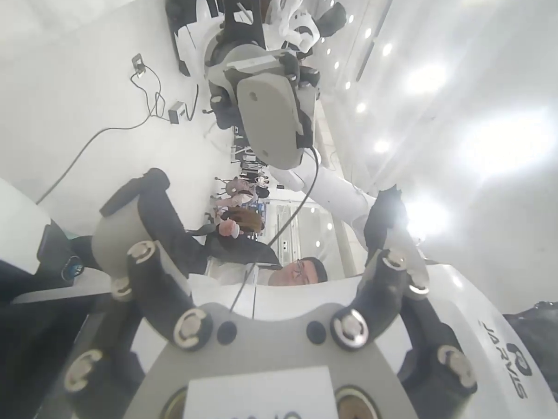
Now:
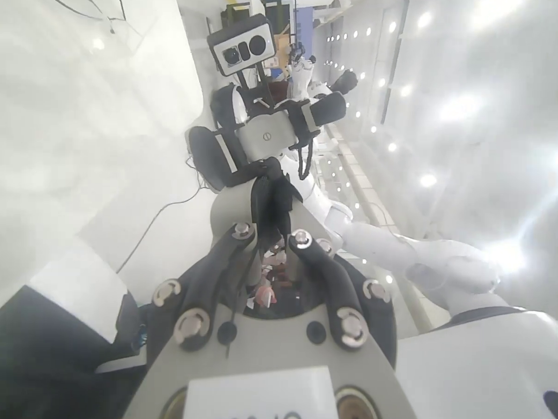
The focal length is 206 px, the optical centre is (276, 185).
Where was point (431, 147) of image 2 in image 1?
[394, 114]
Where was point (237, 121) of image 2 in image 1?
[201, 38]
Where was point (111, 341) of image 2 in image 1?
[32, 272]
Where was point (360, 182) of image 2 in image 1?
[324, 138]
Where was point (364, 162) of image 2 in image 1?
[331, 119]
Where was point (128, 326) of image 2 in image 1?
[55, 258]
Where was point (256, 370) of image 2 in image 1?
on the gripper
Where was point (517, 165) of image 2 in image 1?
[455, 143]
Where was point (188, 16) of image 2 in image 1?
out of view
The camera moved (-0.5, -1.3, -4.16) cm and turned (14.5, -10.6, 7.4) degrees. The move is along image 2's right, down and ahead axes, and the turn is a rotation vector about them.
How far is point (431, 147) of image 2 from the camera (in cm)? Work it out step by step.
Match in image 1: (394, 114)
Lens distortion: small
Corrected for the turn = (394, 114) rotated by (-14.5, 10.6, -7.4) degrees = (433, 146)
Parallax in x = 433 − 431 = 2 px, too small to triangulate
Depth ≈ 467.3 cm
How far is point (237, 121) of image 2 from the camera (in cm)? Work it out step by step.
Match in image 1: (201, 38)
Lens distortion: small
Corrected for the turn = (201, 38) rotated by (-14.5, 10.6, -7.4) degrees = (236, 117)
Parallax in y = 117 − 121 = -4 px, too small to triangulate
Depth ≈ 214.4 cm
